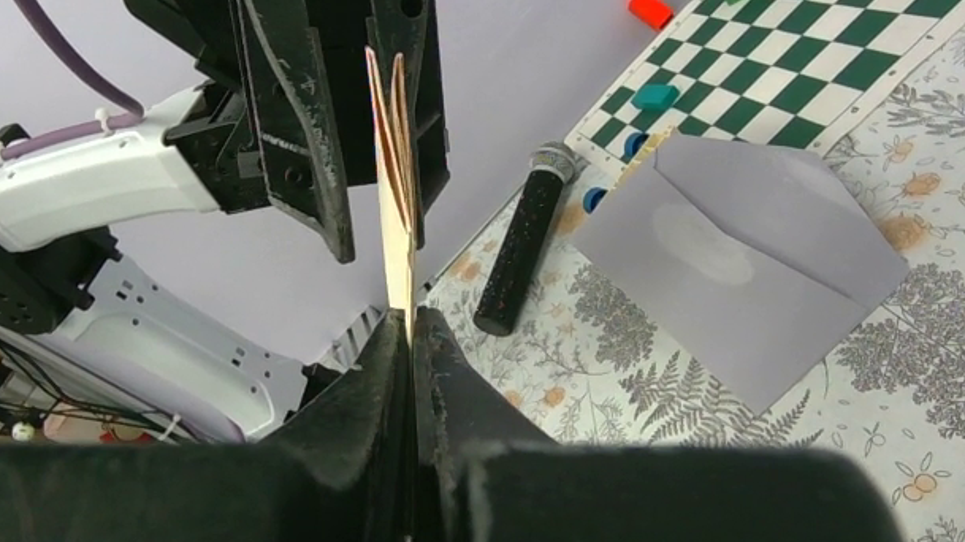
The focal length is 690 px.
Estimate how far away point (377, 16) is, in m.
0.22
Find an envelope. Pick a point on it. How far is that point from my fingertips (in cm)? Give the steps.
Where the fingertips would meet: at (413, 320), depth: about 14.9 cm
Envelope: at (753, 252), depth: about 48.2 cm
Ahead = object depth - fingertip depth = 48.2 - 14.9 = 33.3 cm
Right of the fingertips: about 23.8 cm
Down from the fingertips: about -0.7 cm
Total distance = sqrt(ahead^2 + right^2 + down^2) = sqrt(33.3^2 + 23.8^2 + (-0.7)^2) = 40.9 cm
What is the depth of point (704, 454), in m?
0.03
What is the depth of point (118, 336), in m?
0.52
